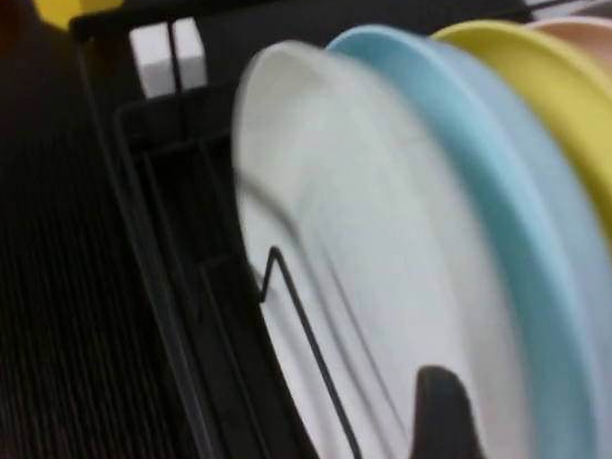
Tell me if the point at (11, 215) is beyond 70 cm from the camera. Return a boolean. False
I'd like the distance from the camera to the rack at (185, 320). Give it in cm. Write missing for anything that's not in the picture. 33.3
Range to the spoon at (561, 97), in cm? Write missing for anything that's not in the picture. missing
